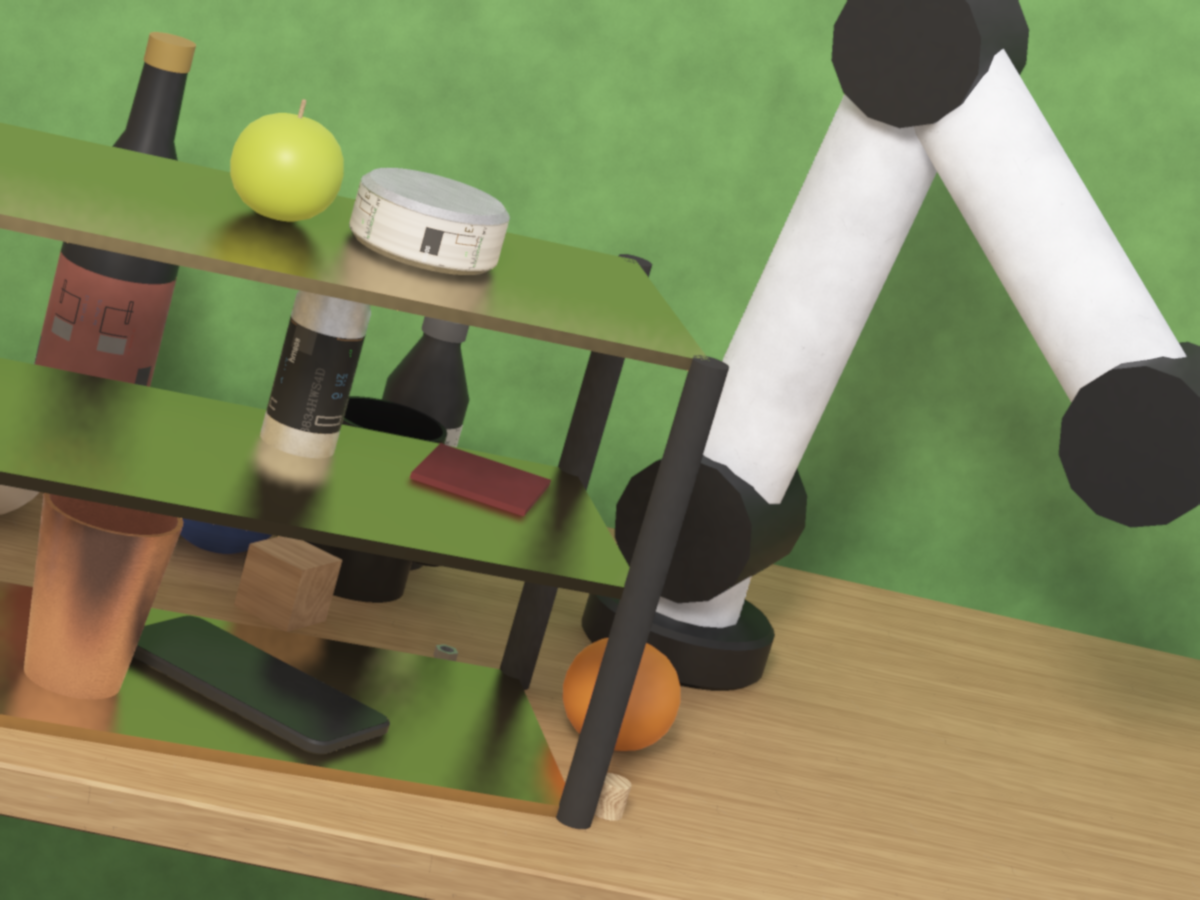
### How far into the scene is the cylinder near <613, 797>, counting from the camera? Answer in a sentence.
Looking through the camera, the cylinder near <613, 797> is about 1.83 m away.

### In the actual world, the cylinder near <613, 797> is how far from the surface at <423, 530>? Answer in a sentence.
From the cylinder near <613, 797> to the surface at <423, 530> it is 0.19 m.

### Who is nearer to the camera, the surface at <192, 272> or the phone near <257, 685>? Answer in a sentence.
Between the phone near <257, 685> and the surface at <192, 272>, the nearer to the camera turns out to be the phone near <257, 685>.

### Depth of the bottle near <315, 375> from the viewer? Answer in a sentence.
Measured from the camera, the bottle near <315, 375> is 1.82 m away.

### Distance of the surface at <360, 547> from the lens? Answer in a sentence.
Measured from the camera, the surface at <360, 547> is 1.73 m away.

